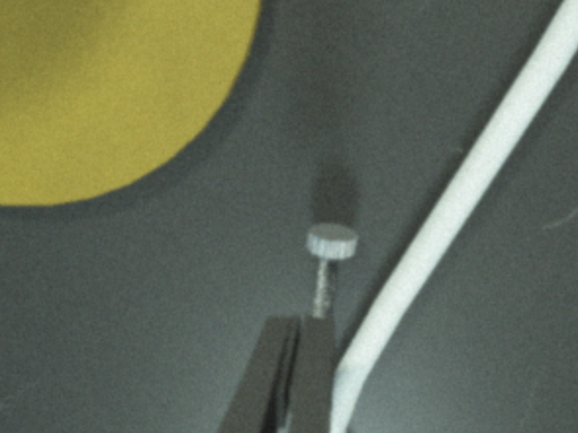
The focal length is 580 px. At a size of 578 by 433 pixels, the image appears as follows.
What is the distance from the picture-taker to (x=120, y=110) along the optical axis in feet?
0.361

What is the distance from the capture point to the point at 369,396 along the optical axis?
0.130 m

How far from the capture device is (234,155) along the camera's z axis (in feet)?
0.376

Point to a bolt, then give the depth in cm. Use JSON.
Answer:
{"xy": [330, 249], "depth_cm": 10.9}

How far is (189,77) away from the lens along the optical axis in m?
0.107

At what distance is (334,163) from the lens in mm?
113

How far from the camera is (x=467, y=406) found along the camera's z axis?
12.8 centimetres
